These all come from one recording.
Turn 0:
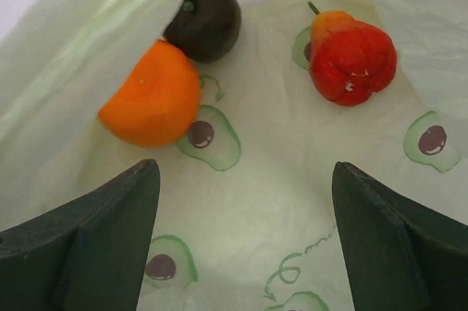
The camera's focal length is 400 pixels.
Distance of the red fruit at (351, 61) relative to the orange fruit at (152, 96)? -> 5.4 inches
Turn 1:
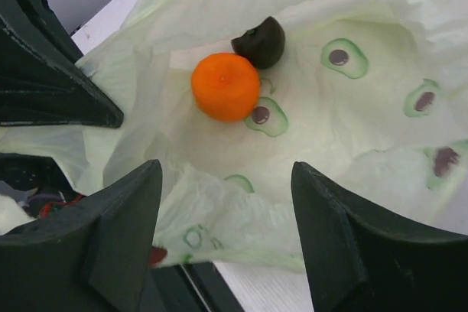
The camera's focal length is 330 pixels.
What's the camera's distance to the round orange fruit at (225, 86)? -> 14.1 inches
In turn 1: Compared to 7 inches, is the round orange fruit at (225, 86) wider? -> no
